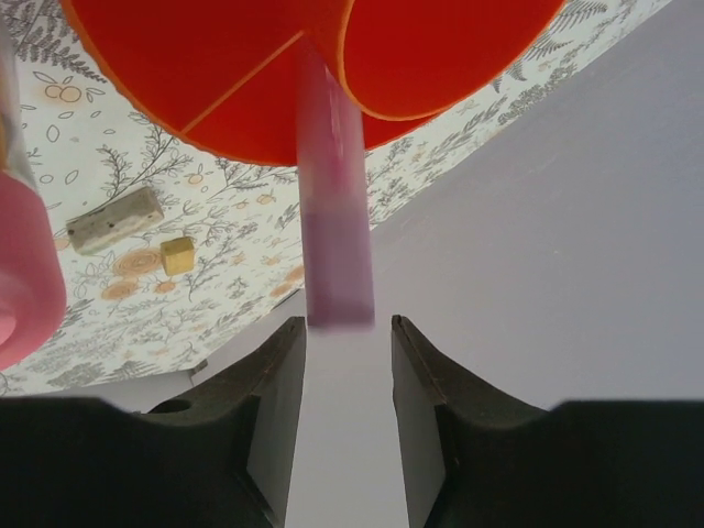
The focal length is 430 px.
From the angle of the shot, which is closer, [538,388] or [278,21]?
[278,21]

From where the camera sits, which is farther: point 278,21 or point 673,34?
point 673,34

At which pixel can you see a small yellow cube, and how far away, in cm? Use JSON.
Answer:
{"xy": [177, 255], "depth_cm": 32.4}

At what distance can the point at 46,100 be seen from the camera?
0.188 m

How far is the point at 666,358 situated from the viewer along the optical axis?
0.389 m

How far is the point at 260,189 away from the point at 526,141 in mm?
297

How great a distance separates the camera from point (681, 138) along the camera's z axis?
39.4 cm

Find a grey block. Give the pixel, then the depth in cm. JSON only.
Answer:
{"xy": [112, 218], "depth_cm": 25.6}

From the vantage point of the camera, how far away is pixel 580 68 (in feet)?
1.313

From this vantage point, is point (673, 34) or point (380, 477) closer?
point (673, 34)

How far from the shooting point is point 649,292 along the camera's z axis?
1.306 feet

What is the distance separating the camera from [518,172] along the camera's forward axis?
0.461 m

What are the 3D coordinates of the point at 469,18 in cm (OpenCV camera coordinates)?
(3.1, -6.7, 11.5)

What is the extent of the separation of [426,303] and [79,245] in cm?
35.9

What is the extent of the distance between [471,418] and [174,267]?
1.036 feet

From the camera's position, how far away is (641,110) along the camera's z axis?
40.9 centimetres

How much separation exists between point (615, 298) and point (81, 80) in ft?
1.469

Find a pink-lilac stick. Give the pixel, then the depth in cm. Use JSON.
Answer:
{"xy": [337, 219], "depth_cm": 13.9}

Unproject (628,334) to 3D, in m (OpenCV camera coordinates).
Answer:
(0.261, 0.062, 0.404)

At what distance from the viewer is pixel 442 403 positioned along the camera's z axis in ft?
0.246
